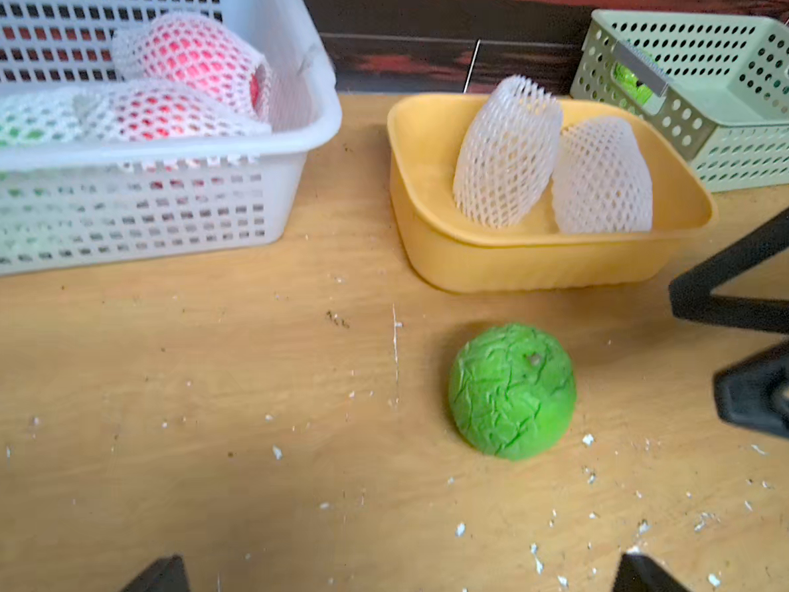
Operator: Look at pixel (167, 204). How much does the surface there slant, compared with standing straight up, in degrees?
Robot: approx. 15°
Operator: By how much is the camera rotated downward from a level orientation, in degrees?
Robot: approx. 49°
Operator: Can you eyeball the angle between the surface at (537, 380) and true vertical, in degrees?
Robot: approx. 80°
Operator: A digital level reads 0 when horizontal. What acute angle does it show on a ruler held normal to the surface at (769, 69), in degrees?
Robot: approx. 4°
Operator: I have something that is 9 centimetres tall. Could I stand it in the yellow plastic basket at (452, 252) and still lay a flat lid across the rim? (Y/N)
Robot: N
